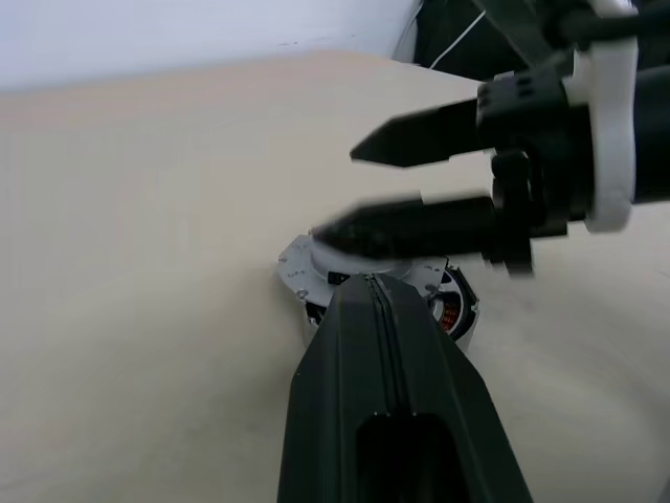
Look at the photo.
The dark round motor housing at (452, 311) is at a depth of 20.4cm.
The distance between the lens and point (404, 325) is 7.1cm.
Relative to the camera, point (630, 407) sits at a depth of 18.9cm.
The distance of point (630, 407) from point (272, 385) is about 16.6cm.
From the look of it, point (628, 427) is 18.1cm from the camera.
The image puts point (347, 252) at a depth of 17.3cm.
